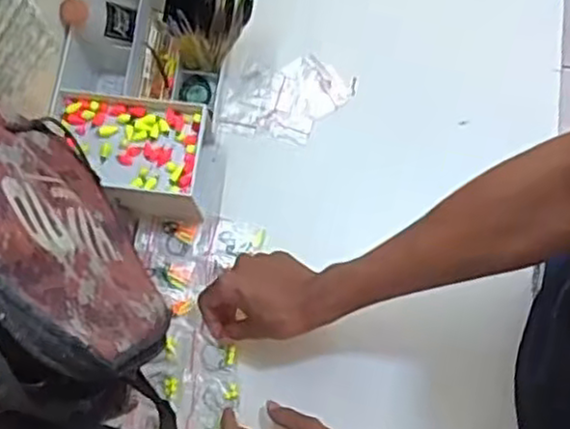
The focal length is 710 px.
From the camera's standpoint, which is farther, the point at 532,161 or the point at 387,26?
the point at 387,26

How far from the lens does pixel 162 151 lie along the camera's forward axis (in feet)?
2.184

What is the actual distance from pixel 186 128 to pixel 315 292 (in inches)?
8.09

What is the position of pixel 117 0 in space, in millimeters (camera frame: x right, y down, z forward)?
(-167, -213, 714)

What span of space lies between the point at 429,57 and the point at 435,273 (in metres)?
0.580

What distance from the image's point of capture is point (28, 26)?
0.450m

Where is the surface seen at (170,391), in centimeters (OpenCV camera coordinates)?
(-11.2, 17.3, 68.9)

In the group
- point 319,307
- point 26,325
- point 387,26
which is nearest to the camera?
point 26,325

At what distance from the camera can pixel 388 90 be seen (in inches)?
41.55

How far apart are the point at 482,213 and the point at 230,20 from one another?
0.349 metres

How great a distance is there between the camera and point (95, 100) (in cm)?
67.1

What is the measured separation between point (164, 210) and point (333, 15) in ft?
1.365

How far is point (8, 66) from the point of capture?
0.448 meters

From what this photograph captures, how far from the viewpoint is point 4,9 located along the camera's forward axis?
0.410 metres

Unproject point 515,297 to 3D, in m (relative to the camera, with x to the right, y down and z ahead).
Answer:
(0.201, 0.072, 0.619)

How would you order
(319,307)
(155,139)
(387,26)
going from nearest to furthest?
(319,307) → (155,139) → (387,26)

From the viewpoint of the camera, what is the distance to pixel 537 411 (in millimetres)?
583

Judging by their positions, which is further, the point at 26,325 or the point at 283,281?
the point at 283,281

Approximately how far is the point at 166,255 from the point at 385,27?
48.3 centimetres

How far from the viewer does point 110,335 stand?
0.309 m

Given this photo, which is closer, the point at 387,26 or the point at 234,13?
the point at 234,13

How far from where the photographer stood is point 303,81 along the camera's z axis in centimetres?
75.7

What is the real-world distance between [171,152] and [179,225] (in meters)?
0.097
